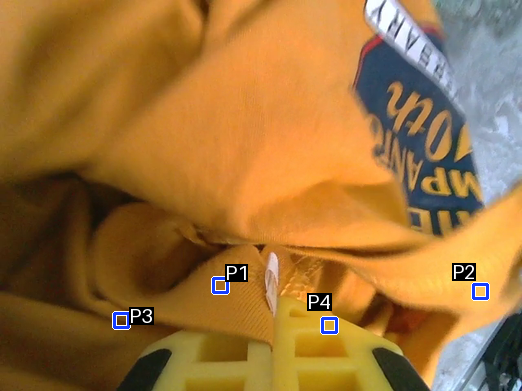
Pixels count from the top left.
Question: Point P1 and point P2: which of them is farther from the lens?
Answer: Point P2

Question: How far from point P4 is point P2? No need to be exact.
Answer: Approximately 7 centimeters

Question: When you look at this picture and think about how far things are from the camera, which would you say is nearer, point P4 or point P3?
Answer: Point P4

